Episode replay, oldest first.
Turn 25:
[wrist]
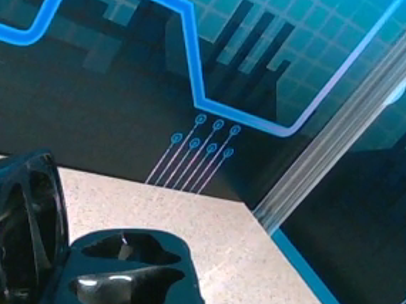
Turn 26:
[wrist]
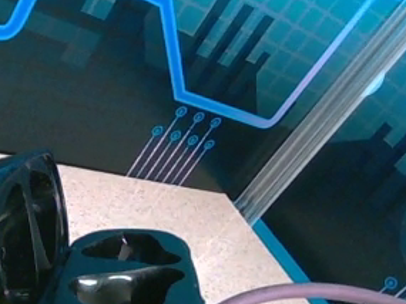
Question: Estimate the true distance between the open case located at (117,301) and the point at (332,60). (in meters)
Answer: ~0.856m.

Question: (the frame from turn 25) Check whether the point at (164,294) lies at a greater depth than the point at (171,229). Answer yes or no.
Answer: No.

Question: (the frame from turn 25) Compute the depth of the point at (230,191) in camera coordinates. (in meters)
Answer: ~0.940m.

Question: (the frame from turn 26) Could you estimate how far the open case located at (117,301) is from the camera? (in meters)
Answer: ~0.076m.

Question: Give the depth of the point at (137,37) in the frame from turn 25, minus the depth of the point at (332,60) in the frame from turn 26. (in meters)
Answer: -0.236m.

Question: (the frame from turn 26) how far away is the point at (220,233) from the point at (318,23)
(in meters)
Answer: ~0.338m.

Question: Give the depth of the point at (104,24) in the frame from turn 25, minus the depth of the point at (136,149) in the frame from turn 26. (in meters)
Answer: -0.174m.

